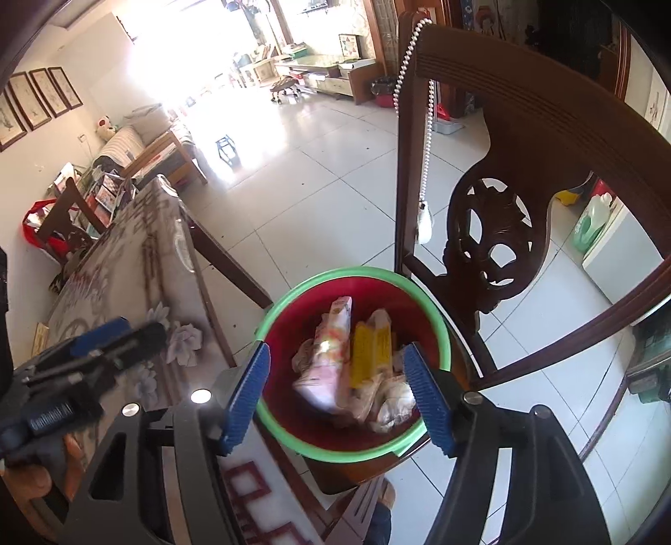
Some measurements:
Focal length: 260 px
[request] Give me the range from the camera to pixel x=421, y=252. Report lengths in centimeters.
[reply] The camera is 111.5 centimeters from pixel x=421, y=252.
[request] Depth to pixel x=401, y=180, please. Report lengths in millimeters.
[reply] It's about 403 millimeters away.
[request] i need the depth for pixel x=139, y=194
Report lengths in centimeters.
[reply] It's 52.2 centimeters away.
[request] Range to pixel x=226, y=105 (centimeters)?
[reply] It's about 311.2 centimeters away.
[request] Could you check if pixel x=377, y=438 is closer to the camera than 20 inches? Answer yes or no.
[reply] yes
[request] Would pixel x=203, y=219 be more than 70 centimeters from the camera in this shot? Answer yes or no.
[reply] yes
